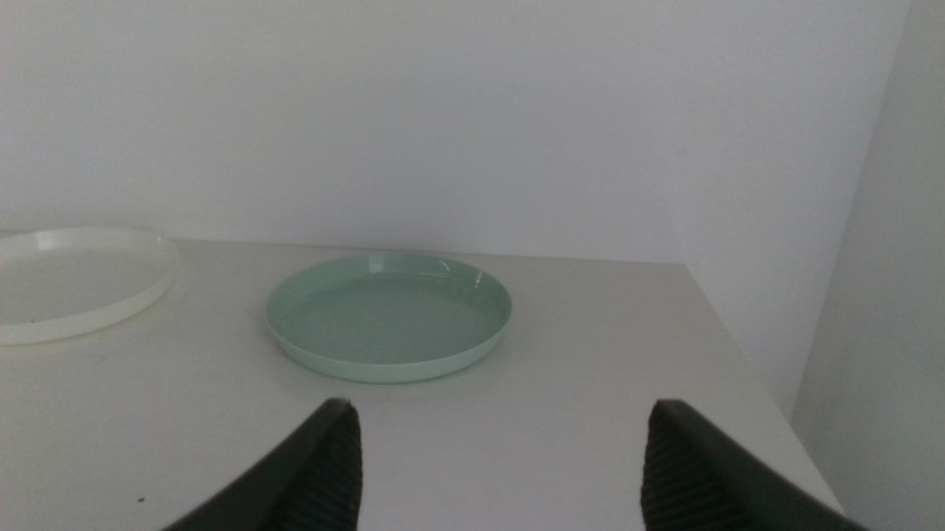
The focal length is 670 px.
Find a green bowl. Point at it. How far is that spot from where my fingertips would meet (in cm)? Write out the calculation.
Where the fingertips would meet: at (503, 448), depth: about 11.9 cm
Green bowl: at (386, 317), depth: about 52.9 cm
Forward = object depth - fingertip depth = 52.9 - 11.9 = 41.0 cm
Right of the fingertips: about -6.8 cm
Down from the fingertips: about 0.7 cm
Distance = sqrt(forward^2 + right^2 + down^2) = sqrt(41.0^2 + (-6.8)^2 + 0.7^2) = 41.6 cm
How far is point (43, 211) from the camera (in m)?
0.662
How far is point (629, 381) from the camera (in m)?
0.456
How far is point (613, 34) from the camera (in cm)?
56.3
